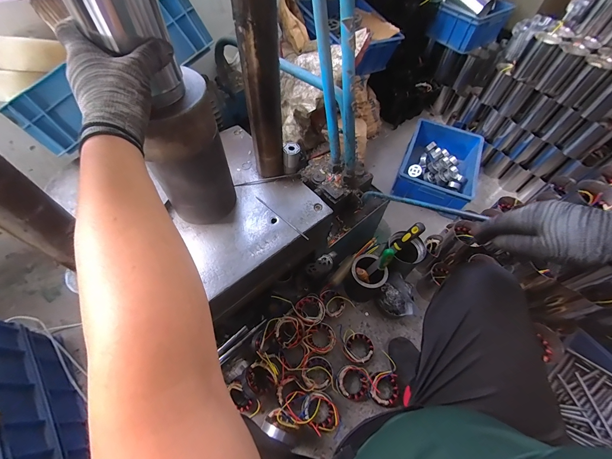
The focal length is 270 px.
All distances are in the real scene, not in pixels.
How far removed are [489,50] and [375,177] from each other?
0.882m

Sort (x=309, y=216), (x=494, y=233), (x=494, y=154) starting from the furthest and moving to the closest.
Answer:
1. (x=494, y=154)
2. (x=309, y=216)
3. (x=494, y=233)

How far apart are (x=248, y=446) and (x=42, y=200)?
16.25 inches

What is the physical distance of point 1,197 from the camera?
0.320 metres

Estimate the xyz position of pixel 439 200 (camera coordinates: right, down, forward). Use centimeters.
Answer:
(52.5, -11.2, 107.9)

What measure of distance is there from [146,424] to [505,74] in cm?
148.5

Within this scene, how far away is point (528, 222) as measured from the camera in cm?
35.4

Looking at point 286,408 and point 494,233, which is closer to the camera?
point 494,233

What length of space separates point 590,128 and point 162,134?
1.351 m

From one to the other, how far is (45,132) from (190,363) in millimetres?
664

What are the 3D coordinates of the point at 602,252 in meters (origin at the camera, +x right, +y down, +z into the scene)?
(0.337, 0.026, 0.312)

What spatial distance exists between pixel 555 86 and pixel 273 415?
1455 mm

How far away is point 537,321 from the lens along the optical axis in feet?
2.266

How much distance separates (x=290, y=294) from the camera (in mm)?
860

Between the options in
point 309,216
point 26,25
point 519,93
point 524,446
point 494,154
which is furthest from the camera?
point 494,154

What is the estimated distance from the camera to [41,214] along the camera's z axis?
36.8 cm

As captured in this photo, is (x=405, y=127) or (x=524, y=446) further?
(x=405, y=127)

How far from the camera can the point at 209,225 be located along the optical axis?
574mm

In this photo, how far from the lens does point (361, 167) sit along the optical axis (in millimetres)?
793

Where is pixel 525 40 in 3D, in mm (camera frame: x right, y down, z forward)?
(1035, -894, 1293)

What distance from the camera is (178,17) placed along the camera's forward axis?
58.5 cm

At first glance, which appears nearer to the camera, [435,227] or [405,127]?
[435,227]

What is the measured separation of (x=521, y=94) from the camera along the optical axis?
110.0 centimetres
